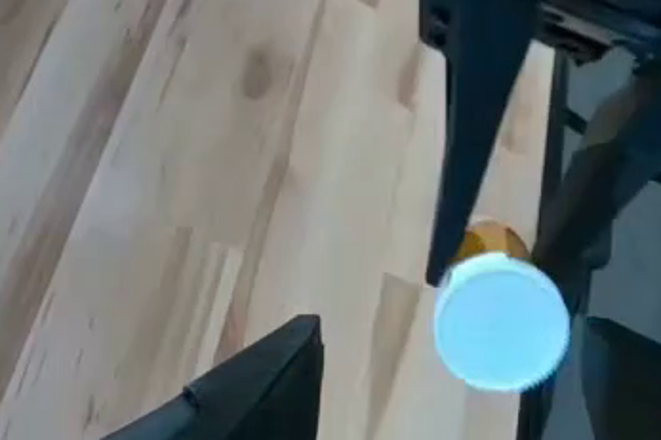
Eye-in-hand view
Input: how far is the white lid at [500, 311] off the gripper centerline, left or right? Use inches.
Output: right by 0.4 inches
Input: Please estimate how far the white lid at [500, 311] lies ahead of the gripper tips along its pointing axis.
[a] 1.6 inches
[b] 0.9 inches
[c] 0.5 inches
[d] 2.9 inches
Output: b
